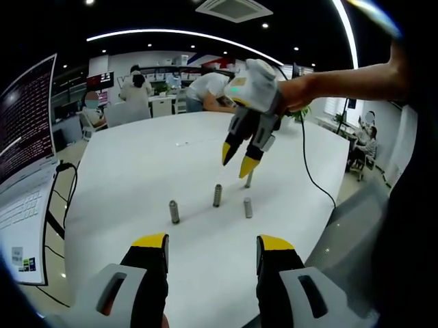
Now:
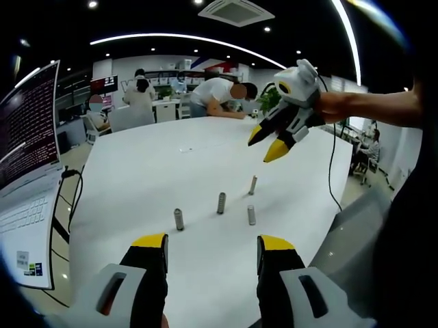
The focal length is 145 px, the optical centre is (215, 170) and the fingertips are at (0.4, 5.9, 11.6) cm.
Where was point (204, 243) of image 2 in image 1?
[201, 236]
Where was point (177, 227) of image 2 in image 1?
[172, 220]
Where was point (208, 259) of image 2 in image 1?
[205, 253]
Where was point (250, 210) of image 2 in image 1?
[246, 202]
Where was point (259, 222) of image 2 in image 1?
[256, 215]
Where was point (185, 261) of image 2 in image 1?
[182, 255]
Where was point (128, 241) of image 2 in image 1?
[124, 236]
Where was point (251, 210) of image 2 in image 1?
[248, 202]
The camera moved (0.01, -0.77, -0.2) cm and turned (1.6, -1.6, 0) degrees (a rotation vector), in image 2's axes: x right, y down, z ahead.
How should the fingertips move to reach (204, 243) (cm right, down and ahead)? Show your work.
In image 1: (201, 236)
Lens distortion: small
Without the rotation = (201, 236) rotated by (-1.6, 1.6, 0) degrees = (205, 241)
Shift in y = 241 − 243 = -2 px, too small to triangulate
Depth by eye ≈ 25.3 cm
Right of the camera ≈ -2.1 cm
Down from the camera ≈ 14.0 cm
From the fingertips = (right, down, depth) − fingertips = (-2.1, 14.0, 25.3) − (0.4, 5.9, 11.6) = (-2.5, 8.1, 13.7) cm
Is that point where the fingertips would close? no
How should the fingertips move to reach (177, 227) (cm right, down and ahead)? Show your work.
In image 1: (172, 220)
Lens distortion: small
Without the rotation = (172, 220) rotated by (-1.6, 1.6, 0) degrees = (176, 224)
Shift in y = 224 − 227 = -3 px, too small to triangulate
Depth by eye ≈ 26.9 cm
Right of the camera ≈ -7.7 cm
Down from the camera ≈ 11.6 cm
From the fingertips = (right, down, depth) − fingertips = (-7.7, 11.6, 26.9) − (0.4, 5.9, 11.6) = (-8.1, 5.7, 15.3) cm
Is that point where the fingertips would close? no
